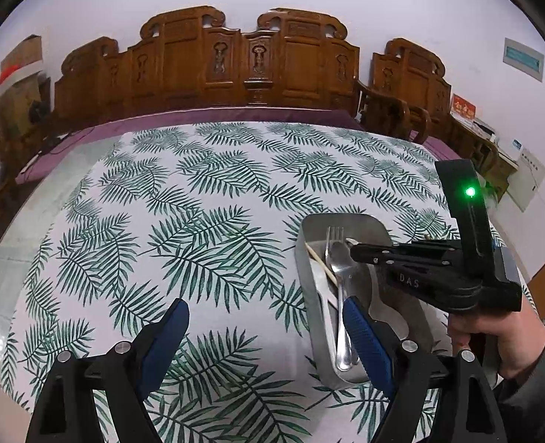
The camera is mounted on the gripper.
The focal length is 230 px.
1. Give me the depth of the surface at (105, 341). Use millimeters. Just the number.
191
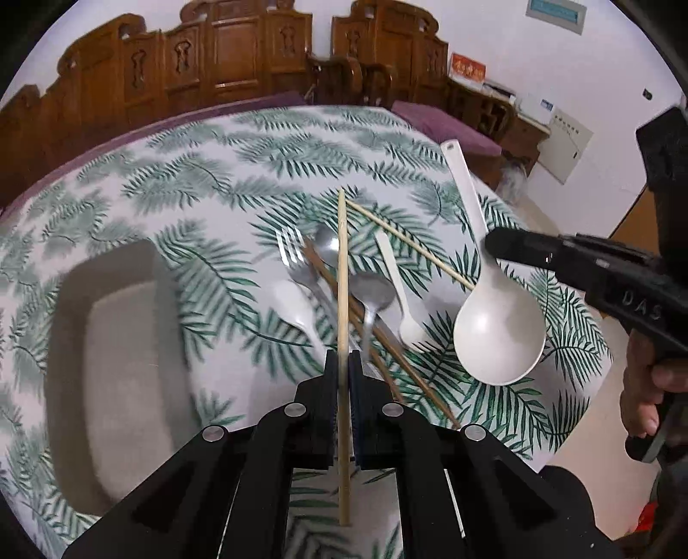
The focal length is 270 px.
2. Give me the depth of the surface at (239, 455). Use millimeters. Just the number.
65
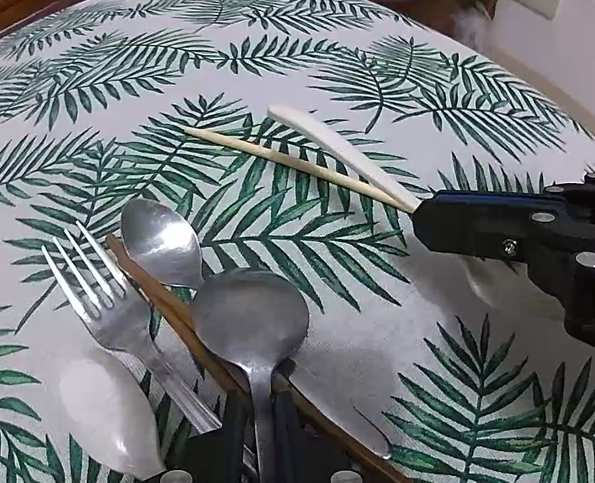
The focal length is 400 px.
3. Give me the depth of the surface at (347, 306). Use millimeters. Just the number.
157
